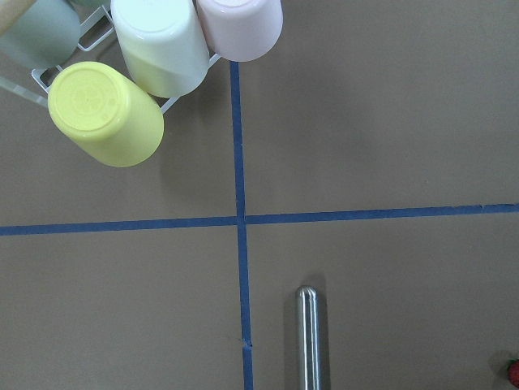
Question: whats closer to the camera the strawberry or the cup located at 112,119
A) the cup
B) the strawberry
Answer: A

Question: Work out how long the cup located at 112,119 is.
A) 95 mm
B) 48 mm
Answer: A

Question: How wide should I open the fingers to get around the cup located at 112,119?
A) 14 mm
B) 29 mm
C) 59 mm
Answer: C

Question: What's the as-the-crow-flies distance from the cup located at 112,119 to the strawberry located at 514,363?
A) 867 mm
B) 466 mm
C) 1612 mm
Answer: B

